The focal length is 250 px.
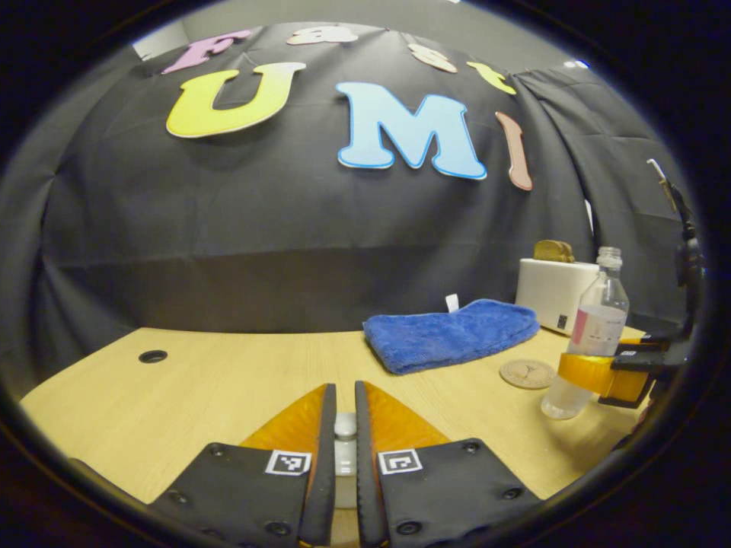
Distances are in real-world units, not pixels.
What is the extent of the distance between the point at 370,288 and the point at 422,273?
0.13 metres

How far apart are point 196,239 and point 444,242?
0.55 metres

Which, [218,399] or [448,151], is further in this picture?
[448,151]

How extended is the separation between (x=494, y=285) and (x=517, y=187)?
344 millimetres

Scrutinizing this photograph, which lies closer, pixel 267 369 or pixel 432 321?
pixel 267 369

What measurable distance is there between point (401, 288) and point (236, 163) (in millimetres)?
478

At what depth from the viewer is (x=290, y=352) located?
0.40 metres

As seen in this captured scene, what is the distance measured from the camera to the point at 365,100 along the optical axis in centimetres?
46.1

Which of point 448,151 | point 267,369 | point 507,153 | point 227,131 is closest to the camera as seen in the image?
point 267,369

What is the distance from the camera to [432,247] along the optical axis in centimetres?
53.3

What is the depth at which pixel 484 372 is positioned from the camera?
31.7 cm

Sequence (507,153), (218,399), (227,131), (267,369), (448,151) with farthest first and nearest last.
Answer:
(507,153) > (448,151) > (227,131) > (267,369) > (218,399)

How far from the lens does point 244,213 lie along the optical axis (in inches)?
17.01

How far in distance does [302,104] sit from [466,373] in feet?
2.30

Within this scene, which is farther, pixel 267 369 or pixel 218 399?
pixel 267 369

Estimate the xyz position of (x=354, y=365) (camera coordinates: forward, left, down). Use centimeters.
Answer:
(36.4, 1.5, 16.7)

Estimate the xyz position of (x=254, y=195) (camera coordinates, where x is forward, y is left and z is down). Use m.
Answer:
(0.433, 0.220, -0.184)

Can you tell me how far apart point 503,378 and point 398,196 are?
1.450 ft

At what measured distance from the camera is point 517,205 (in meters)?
0.58

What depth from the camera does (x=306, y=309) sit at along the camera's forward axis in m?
0.49

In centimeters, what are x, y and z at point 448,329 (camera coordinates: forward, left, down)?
(42.8, -15.7, 11.7)

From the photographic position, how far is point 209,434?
159 millimetres

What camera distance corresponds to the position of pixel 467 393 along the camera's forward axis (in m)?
0.26
